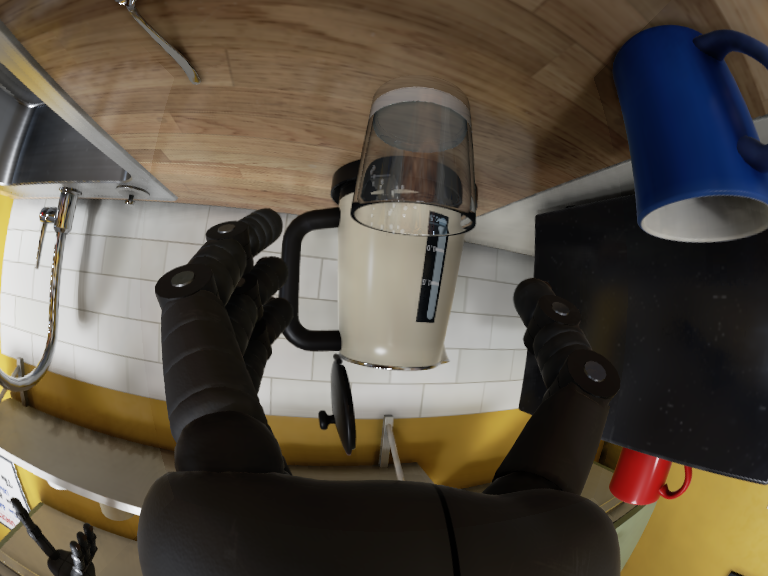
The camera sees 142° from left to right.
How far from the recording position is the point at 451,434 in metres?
0.631

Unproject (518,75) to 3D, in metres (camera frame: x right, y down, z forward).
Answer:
(0.083, -0.131, 0.147)

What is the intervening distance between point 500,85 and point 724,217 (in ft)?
0.527

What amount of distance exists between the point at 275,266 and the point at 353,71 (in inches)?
5.45

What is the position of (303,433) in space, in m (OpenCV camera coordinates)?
(-0.156, 0.282, 0.543)

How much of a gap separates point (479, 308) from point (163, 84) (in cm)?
65.1

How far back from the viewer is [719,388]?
5.43 inches

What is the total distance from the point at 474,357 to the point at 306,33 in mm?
642

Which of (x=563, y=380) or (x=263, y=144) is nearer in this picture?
(x=563, y=380)

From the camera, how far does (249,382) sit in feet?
0.176

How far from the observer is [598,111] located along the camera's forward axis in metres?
0.156

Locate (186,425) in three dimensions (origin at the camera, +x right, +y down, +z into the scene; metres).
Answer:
(-0.032, 0.022, 0.040)

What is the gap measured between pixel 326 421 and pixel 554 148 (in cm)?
36.4

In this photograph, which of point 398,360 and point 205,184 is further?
point 205,184

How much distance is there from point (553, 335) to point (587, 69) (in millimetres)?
158

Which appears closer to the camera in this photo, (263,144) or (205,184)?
(263,144)

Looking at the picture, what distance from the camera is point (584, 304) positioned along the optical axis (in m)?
0.289

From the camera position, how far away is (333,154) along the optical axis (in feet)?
0.969

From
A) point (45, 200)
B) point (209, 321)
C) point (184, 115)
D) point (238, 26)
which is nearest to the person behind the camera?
point (209, 321)

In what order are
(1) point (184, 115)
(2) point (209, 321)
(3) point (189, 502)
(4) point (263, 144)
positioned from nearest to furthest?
(3) point (189, 502) → (2) point (209, 321) → (1) point (184, 115) → (4) point (263, 144)

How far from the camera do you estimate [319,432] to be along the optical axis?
55.2cm

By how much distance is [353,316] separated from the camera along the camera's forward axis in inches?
12.48

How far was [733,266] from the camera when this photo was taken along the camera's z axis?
0.453 feet
